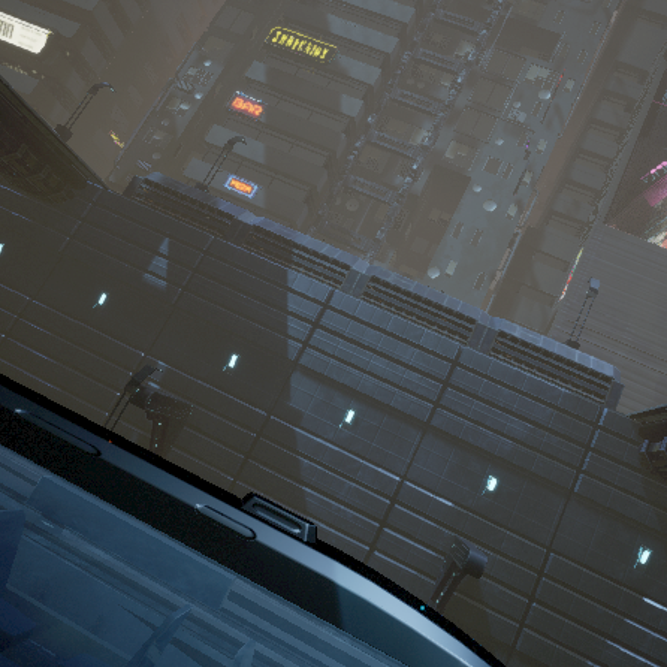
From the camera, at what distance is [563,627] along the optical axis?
16.0 metres

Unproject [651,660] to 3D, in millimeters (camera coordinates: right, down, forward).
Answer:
(11301, 11617, 15490)

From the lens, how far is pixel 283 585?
257 cm

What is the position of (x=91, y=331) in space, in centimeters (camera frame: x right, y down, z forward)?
(-1026, -2, 2151)

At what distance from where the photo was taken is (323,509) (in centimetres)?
1817

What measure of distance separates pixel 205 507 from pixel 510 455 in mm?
17389

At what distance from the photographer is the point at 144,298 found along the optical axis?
72.0ft

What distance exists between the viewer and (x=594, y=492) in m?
17.1

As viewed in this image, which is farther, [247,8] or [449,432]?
[247,8]

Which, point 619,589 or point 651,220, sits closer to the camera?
point 619,589

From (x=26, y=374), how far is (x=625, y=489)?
24.7 metres

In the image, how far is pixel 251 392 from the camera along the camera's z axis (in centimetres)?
2010

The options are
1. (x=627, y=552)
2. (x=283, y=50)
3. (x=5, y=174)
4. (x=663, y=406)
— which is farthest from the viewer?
(x=283, y=50)

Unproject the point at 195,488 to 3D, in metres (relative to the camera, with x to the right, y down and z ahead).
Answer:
(-0.82, 0.94, 2.90)

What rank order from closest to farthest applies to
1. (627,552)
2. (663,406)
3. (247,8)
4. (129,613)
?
(129,613) < (663,406) < (627,552) < (247,8)

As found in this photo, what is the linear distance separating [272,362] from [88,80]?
39.8 m

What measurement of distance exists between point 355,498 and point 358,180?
23.9 meters

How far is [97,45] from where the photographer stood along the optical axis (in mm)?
45465

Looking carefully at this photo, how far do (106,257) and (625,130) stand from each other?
37714mm

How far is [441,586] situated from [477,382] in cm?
776

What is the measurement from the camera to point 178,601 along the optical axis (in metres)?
13.8

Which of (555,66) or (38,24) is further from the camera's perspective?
(38,24)

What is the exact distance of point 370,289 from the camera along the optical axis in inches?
830
